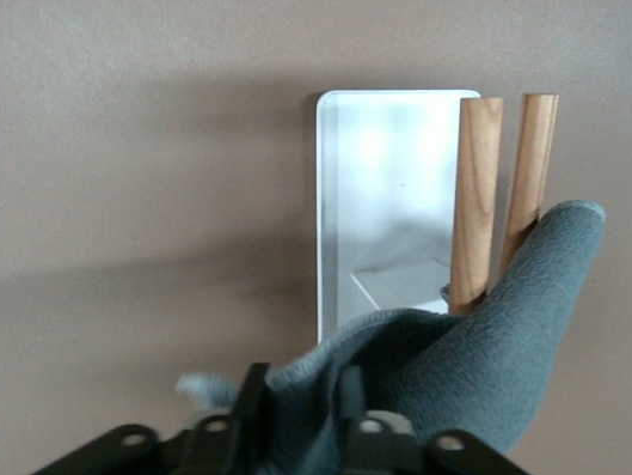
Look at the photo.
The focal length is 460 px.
Point to the towel.
Answer: (474, 348)
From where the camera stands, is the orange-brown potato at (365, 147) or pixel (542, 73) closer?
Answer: no orange-brown potato in view
How far apart, point to point, are pixel (490, 83) and pixel (103, 308)? [centimeters] No need to be exact. Write numbers in words.
Answer: twenty-eight centimetres
